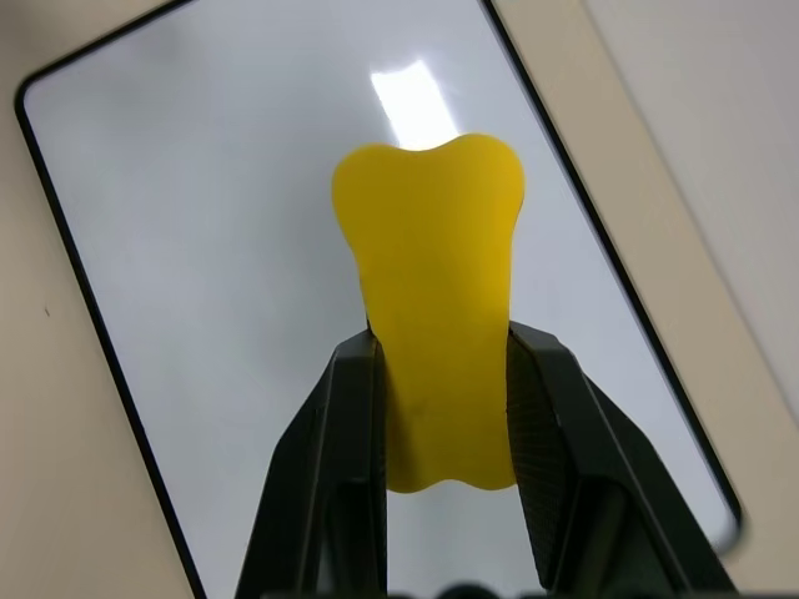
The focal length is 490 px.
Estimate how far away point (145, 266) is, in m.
0.21
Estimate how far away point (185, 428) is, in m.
0.20
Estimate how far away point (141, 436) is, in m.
0.20
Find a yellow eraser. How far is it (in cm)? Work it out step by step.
Position in the image: (430, 248)
Edges: (427, 150), (436, 482)
Size in pixels = √((436 − 427)² + (482 − 150)²) = 332 px
Real size ≈ 6.4 cm
Distance = focal length × real size / size in pixels = 490 × 6.4 / 332 = 9.4 cm
